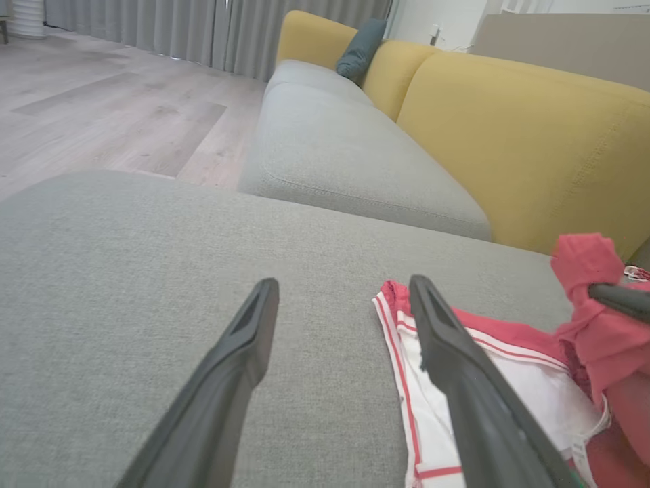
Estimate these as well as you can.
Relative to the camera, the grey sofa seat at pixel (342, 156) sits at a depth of 29.0 in.
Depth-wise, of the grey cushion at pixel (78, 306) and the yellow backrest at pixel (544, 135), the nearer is the grey cushion.
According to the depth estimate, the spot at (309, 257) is 13.7 in from the camera.
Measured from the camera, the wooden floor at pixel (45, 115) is 55.7 in away.
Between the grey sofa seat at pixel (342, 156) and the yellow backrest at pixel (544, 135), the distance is 17.5 in.
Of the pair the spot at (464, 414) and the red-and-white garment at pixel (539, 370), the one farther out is the red-and-white garment at pixel (539, 370).
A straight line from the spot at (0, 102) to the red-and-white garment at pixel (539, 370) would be 80.8 in long.
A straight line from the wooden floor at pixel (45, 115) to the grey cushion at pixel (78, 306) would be 65.0 in long.
